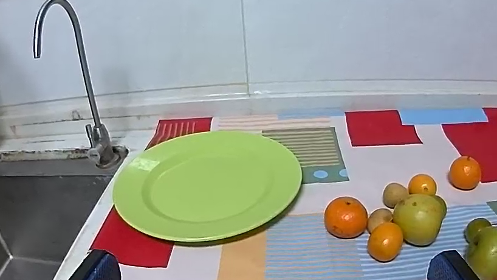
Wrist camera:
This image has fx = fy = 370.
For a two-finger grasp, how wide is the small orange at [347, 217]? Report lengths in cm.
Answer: 4.1 centimetres or so.
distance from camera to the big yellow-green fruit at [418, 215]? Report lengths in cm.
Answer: Roughly 31.8 centimetres from the viewpoint.
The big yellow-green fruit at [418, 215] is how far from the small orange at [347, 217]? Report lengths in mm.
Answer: Looks like 67 millimetres.
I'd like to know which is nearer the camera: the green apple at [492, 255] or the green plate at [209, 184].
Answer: Closer: the green apple
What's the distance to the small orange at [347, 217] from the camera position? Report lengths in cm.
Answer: Estimated at 34.1 centimetres.
